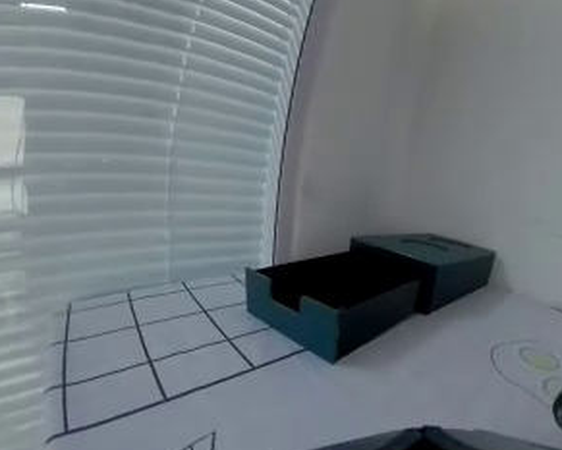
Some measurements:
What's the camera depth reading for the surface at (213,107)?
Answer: 426 mm.
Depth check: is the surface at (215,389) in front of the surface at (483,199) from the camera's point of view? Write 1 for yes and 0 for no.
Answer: 1
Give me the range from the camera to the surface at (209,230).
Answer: 451 mm.
